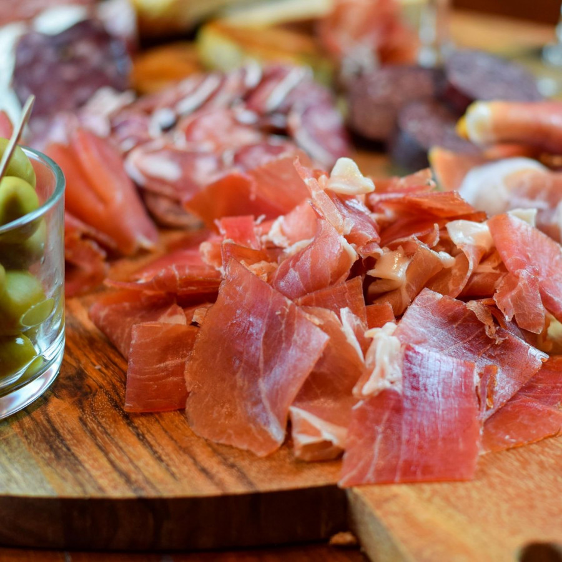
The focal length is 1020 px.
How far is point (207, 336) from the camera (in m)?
0.35
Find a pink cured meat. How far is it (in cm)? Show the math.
Pixel: (249, 363)
Endpoints: (234, 446), (264, 283)
Apparent span = sqrt((264 - 234)^2 + (446 - 283)^2) = 166 px
True span: about 5.5 cm
Distance = focal length * true span / apparent span = 1020 * 5.5 / 166 = 33.8 cm
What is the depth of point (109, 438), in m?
0.34
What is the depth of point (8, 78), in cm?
57.6
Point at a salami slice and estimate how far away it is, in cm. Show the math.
Pixel: (486, 79)
Endpoints: (446, 75), (536, 84)
Apparent span = sqrt((536 - 446)^2 + (84 - 75)^2) = 90 px
True span: about 5.0 cm
Distance = focal length * true span / apparent span = 1020 * 5.0 / 90 = 56.7 cm
